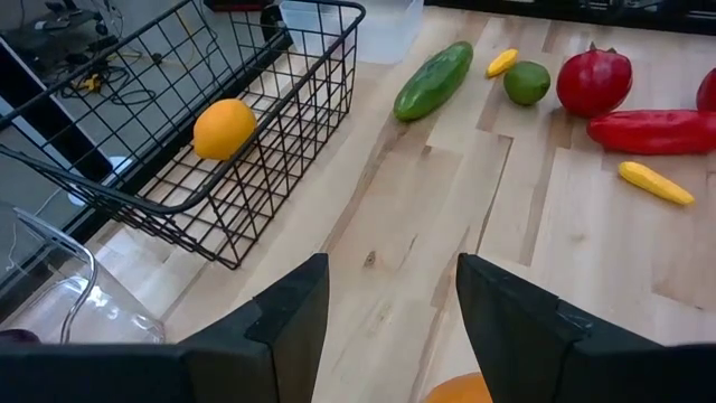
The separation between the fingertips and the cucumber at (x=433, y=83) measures 0.358m.
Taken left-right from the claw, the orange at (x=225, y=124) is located 0.155m left.
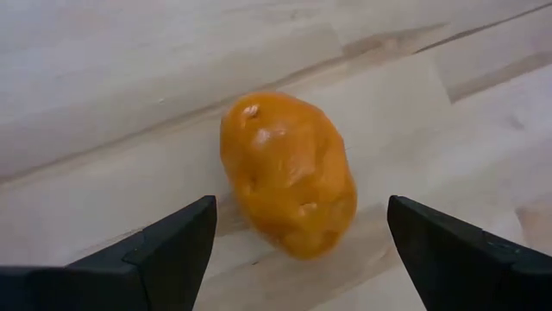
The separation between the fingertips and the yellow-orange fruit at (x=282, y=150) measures 0.031m.
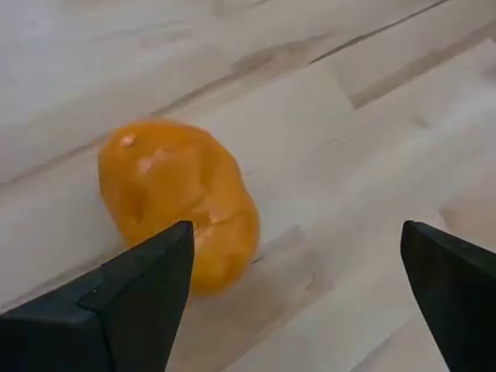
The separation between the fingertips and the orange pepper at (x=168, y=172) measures 0.075m.
